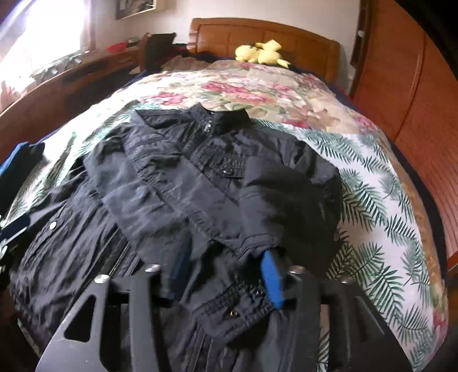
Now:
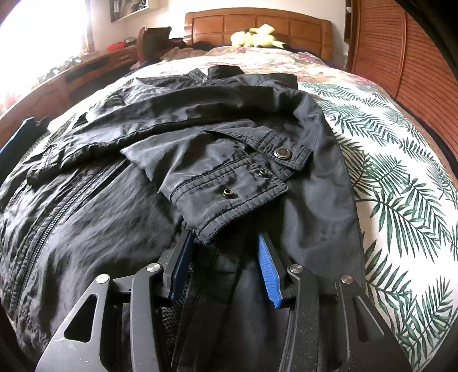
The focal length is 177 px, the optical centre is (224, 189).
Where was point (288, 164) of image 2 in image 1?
hidden
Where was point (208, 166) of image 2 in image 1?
[218, 289]
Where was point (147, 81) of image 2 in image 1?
[147, 115]
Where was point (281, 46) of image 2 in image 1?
[286, 66]
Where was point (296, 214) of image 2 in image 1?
[275, 325]
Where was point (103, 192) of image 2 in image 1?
hidden
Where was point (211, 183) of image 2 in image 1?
[221, 306]
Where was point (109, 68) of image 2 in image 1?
[108, 71]
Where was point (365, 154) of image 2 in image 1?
[349, 247]
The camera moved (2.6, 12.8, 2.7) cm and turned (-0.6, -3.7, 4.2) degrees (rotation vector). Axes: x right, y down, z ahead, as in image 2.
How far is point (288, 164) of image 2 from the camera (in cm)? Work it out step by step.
In image 1: hidden, so can't triangulate
Depth by eye ≈ 15.3 cm
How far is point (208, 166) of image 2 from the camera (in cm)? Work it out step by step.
In image 1: (218, 289)
Lens distortion: too large to triangulate
Depth by eye ≈ 14.8 cm
